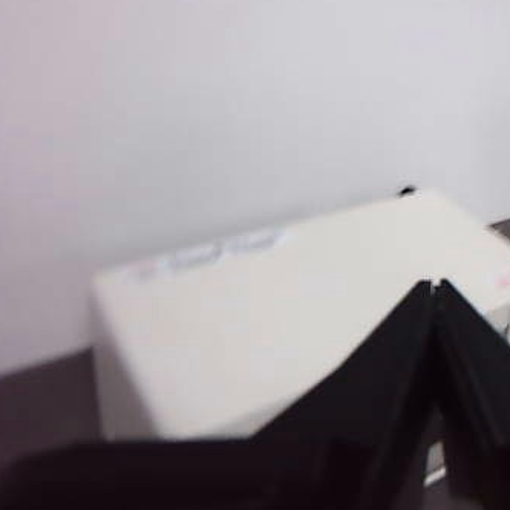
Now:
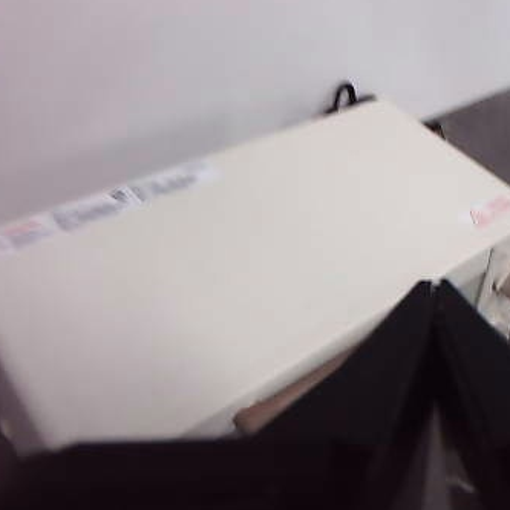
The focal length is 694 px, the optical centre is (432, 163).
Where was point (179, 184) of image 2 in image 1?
[264, 244]
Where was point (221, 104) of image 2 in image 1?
[303, 198]
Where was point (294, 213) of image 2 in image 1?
[351, 269]
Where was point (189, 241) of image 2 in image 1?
[267, 283]
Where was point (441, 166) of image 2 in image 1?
[476, 242]
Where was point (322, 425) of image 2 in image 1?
on the gripper
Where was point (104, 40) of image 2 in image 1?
[218, 140]
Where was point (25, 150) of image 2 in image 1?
[148, 224]
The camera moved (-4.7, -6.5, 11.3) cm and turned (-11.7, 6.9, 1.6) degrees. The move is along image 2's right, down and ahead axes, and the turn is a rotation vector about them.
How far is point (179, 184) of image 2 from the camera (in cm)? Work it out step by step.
In image 1: (264, 244)
Lens distortion: small
Corrected for the turn = (264, 244) rotated by (11.7, -6.9, -1.6) degrees = (173, 108)
Disparity in y = 108 − 184 = -76 px
Pixels from centre = 108 − 163 = -55 px
Depth = (focal length × move down − pixels from centre × move ahead) ÷ disparity = (694 × (-6.5) − (-55) × 11.3) ÷ (-76) = (-4511 − (-621.5)) ÷ (-76) = -3889.5 ÷ (-76) = 51.2 cm
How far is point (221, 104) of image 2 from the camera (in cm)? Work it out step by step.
In image 1: (303, 198)
Lens distortion: small
Corrected for the turn = (303, 198) rotated by (11.7, -6.9, -1.6) degrees = (211, 59)
Disparity in y = 59 − 104 = -45 px
Pixels from centre = 59 − 163 = -104 px
Depth = (focal length × move down − pixels from centre × move ahead) ÷ disparity = (694 × (-6.5) − (-104) × 11.3) ÷ (-45) = (-4511 − (-1175.2)) ÷ (-45) = -3335.8 ÷ (-45) = 74.1 cm
